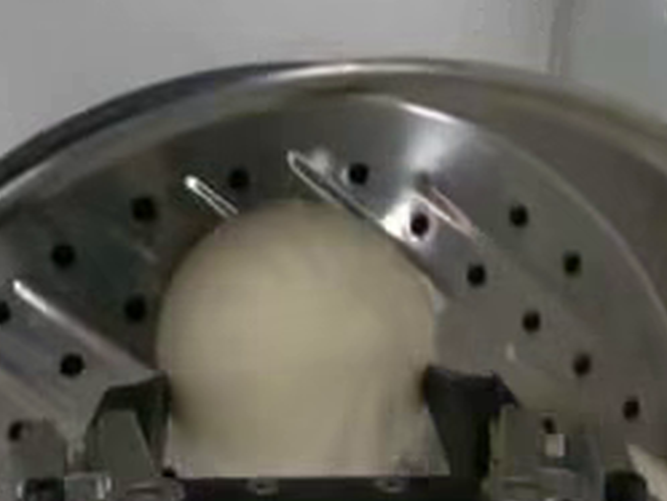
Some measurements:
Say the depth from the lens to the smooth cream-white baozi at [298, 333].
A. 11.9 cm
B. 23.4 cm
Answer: B. 23.4 cm
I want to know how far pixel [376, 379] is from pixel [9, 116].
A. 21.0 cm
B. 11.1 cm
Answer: A. 21.0 cm
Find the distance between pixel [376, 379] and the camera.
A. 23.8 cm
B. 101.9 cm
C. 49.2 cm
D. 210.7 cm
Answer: A. 23.8 cm
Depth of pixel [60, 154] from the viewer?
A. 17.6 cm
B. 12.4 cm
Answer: A. 17.6 cm
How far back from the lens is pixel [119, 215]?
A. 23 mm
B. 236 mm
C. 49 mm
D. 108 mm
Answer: B. 236 mm
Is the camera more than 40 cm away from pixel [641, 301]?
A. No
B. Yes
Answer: A. No
